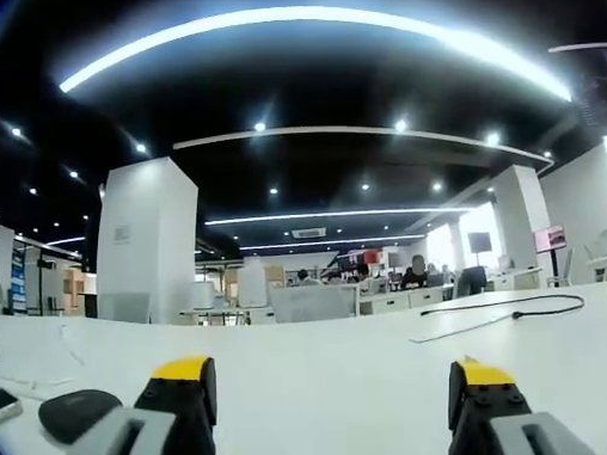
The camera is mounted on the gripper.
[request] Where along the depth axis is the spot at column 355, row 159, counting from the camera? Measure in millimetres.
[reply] 3753 millimetres
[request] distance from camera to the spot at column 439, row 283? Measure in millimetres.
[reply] 3086 millimetres
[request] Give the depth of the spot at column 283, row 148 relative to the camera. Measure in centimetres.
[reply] 345.6 centimetres
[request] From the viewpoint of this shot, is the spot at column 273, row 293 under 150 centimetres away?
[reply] yes
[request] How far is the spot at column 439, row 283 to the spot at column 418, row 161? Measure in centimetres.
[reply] 201.3 centimetres
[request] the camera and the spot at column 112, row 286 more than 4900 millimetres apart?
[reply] no
